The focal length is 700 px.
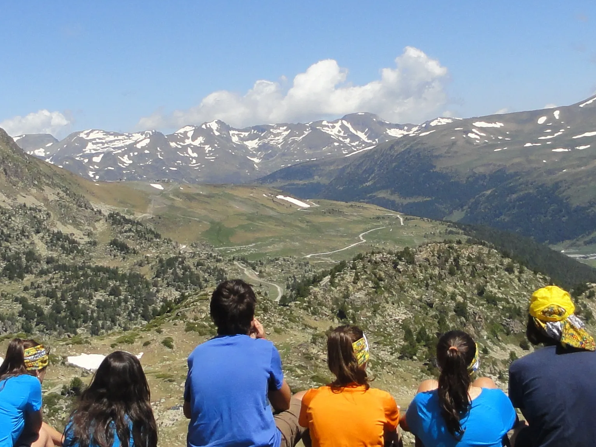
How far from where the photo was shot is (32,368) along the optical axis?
1171 centimetres

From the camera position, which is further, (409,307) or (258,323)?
(409,307)

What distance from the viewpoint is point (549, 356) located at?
940 cm

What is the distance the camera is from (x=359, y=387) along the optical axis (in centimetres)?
1038

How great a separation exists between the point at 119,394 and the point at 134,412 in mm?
324

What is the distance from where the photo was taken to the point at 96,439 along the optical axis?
10156 mm

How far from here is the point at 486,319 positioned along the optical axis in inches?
2930

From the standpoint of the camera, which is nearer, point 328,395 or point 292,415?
point 328,395

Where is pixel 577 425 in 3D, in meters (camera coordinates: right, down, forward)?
(3.86, 2.79, 9.45)

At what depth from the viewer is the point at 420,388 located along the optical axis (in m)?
10.4

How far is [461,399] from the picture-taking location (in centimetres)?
938

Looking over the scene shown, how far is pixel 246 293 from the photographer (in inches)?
460

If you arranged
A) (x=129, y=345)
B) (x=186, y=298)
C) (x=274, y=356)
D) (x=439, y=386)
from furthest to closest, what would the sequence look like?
(x=186, y=298) > (x=129, y=345) > (x=274, y=356) > (x=439, y=386)

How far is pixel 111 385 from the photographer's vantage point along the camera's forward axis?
10141 mm

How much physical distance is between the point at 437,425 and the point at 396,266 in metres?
66.8

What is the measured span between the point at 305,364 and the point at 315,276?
87.2ft

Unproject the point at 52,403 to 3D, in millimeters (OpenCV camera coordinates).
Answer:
(-12078, 9017, 38798)

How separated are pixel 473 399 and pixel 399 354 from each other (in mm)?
46549

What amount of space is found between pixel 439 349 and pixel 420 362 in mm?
45400

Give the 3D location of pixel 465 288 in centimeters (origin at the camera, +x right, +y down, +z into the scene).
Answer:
(1898, 738, 7805)

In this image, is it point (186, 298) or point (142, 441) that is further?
point (186, 298)

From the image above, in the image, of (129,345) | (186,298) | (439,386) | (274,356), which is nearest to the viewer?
(439,386)

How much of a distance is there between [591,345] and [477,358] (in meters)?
1.64
